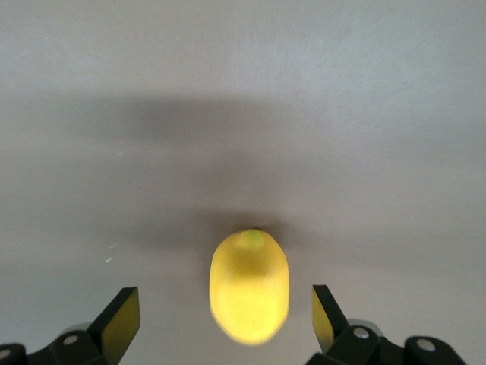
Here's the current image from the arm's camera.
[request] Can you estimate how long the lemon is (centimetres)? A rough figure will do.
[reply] Approximately 8 cm
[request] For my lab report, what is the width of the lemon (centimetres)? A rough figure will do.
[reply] Approximately 6 cm
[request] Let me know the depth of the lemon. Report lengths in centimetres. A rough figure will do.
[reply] Approximately 19 cm
